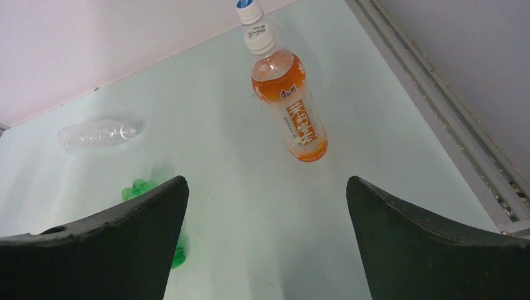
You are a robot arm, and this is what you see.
[INFO] the plain white cap at [260, 40] camera range: 268 mm
[INFO] the bottle at [280, 87] camera range: 297 mm
[INFO] the bottle at [280, 87] side-to-side offset: right: 16 mm
[INFO] the plain white cap at [260, 40] side-to-side offset: left: 6 mm
